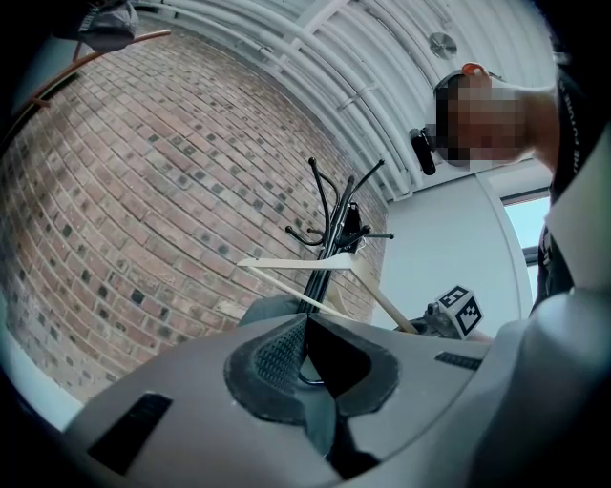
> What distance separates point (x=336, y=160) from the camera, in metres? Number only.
1.037
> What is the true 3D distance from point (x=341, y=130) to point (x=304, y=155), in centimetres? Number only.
62.0
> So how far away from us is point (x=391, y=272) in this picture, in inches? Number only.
46.0
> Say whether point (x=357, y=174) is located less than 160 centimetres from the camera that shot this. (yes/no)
yes
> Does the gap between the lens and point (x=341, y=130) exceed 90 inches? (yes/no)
no
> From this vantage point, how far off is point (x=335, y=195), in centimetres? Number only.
93.7
